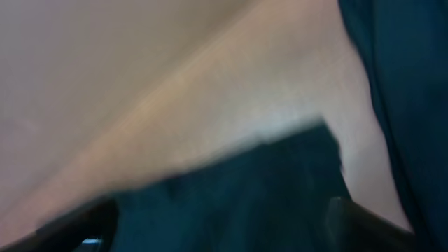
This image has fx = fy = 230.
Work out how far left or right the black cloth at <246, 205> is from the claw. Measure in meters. right: 0.031
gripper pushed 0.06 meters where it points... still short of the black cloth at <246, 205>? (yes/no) yes
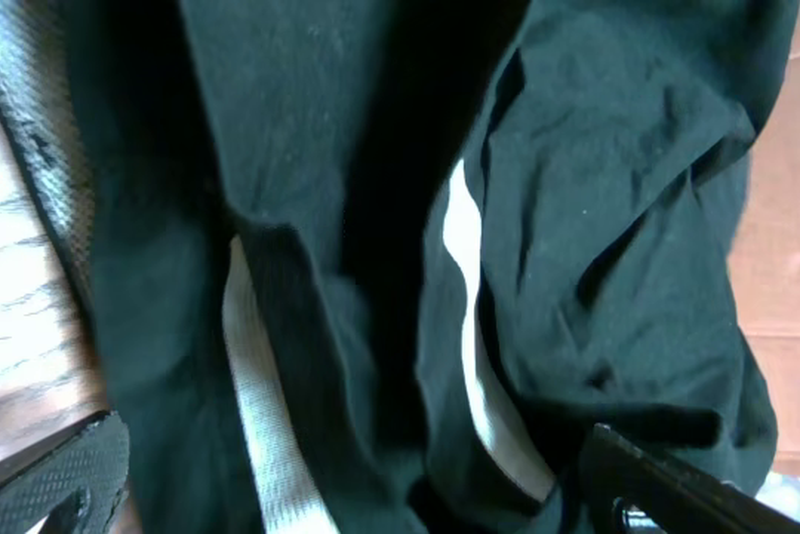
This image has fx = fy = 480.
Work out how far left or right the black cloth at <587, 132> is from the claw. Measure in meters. right: 0.072
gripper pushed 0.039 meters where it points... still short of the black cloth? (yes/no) yes
